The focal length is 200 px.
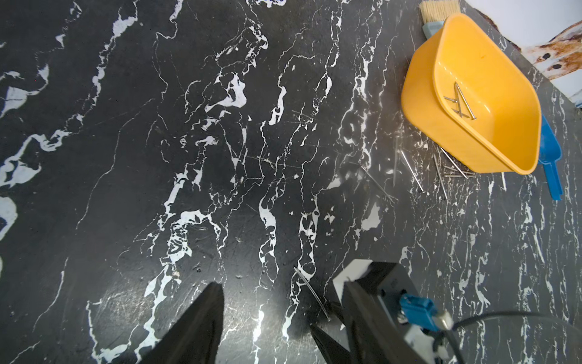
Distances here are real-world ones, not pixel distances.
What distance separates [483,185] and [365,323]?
449 mm

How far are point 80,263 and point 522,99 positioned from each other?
64.1 centimetres

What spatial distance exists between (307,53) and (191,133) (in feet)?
0.604

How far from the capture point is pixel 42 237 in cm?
16.6

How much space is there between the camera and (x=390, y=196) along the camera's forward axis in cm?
29.5

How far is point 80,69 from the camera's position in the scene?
0.188 meters

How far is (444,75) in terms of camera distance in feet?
1.185

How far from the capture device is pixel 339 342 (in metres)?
0.244

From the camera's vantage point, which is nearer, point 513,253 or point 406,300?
point 406,300

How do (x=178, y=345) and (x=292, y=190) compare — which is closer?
(x=178, y=345)

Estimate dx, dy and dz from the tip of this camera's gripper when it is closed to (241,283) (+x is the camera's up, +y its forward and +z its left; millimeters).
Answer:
(-54, 119, 45)

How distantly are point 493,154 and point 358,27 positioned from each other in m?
0.262

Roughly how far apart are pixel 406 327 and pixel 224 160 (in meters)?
0.212

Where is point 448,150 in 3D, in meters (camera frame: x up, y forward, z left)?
(0.042, 0.331, -0.268)

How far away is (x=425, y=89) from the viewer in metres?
0.273

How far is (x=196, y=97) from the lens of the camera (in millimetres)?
220

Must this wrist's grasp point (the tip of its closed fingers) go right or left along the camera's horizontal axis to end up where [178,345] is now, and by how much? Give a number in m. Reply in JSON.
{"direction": "left", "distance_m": 0.032}

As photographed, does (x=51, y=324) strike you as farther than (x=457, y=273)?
No

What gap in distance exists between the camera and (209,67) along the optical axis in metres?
0.228

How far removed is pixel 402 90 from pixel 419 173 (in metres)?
0.125

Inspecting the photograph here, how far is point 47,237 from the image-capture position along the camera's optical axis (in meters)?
0.167

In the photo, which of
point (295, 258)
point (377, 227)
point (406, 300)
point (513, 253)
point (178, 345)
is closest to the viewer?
point (178, 345)

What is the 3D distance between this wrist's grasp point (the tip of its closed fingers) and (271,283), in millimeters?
142

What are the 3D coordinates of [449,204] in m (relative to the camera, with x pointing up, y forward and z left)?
(-0.041, 0.335, -0.274)

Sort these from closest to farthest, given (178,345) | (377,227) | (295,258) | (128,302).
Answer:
(178,345), (128,302), (295,258), (377,227)

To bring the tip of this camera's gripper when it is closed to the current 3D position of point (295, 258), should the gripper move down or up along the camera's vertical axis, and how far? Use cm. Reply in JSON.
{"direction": "down", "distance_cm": 3.7}

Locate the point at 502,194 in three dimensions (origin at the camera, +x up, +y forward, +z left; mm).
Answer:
(-30, 387, -417)
